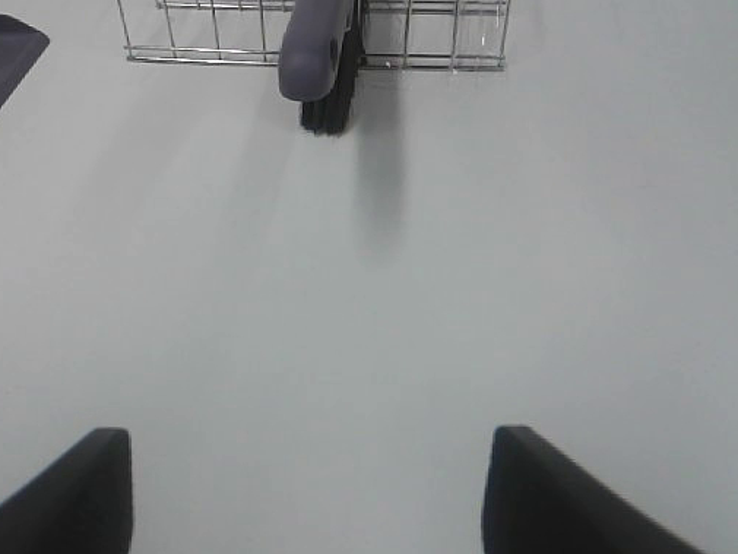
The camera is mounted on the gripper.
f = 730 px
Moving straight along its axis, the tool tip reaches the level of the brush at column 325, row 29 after 294 millimetres.
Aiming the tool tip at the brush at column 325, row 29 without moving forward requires 15 millimetres right and 62 millimetres up.
